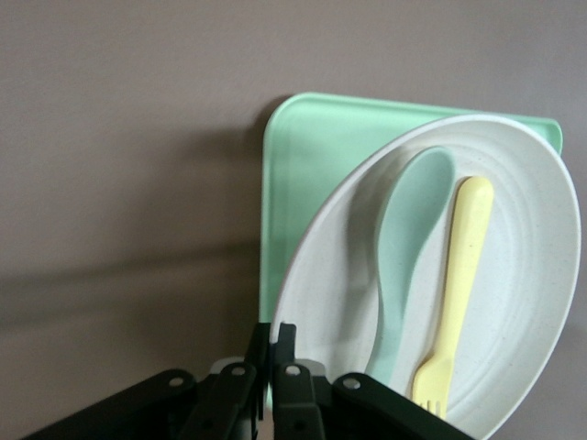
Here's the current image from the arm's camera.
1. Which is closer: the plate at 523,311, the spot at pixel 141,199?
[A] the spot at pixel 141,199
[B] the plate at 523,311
[B]
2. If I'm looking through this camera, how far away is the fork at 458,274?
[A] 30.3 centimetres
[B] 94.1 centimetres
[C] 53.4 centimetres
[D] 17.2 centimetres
[D]
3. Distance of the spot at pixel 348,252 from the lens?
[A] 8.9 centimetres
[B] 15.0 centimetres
[B]
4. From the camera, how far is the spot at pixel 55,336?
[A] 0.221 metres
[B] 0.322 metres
[A]
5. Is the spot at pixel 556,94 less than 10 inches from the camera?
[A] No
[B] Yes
[A]
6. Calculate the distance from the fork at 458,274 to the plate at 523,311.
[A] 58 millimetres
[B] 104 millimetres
[A]
